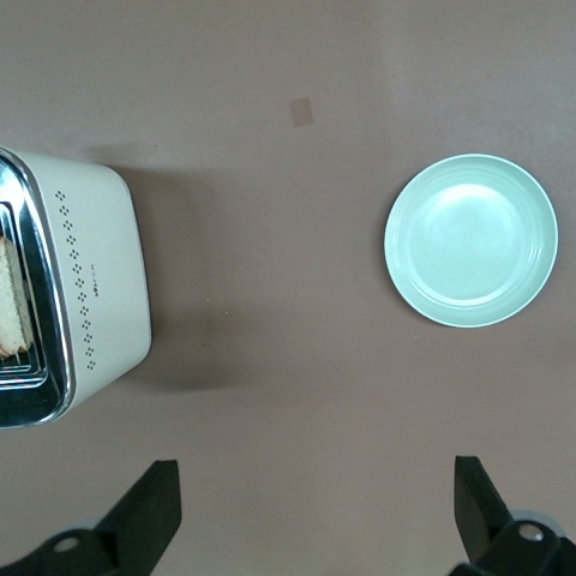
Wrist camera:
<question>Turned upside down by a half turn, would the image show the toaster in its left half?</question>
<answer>no</answer>
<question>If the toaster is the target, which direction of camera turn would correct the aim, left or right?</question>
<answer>left</answer>
